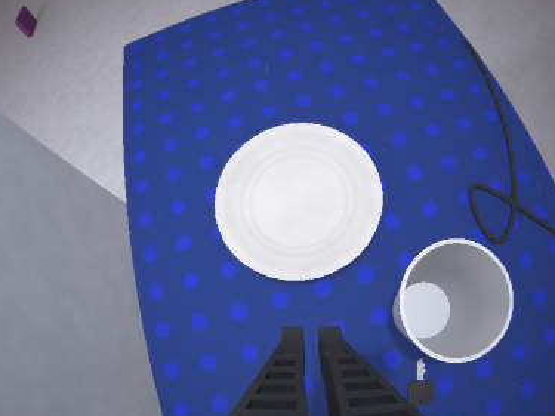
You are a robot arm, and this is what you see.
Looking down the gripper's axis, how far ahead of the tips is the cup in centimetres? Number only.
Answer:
16
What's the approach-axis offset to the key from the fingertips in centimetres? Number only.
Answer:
13
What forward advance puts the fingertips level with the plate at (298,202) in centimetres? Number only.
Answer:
25
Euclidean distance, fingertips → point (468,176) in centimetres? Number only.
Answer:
32
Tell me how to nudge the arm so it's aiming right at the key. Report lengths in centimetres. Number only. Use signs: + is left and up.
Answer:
(-12, -16)
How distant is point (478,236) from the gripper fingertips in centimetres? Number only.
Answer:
29
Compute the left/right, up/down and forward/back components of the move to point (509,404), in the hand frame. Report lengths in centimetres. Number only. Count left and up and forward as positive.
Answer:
(-22, -18, 10)
